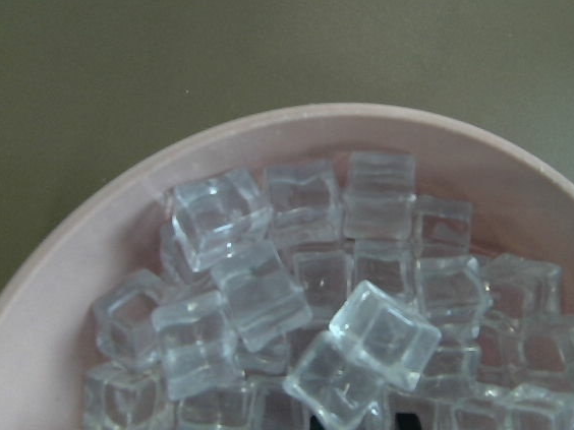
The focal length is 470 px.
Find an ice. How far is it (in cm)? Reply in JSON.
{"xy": [382, 335], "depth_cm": 15.4}
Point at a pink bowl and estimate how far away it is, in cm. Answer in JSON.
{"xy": [531, 213], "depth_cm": 15.2}
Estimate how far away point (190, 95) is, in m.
0.217
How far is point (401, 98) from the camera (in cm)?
23.5
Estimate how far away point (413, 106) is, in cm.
23.5
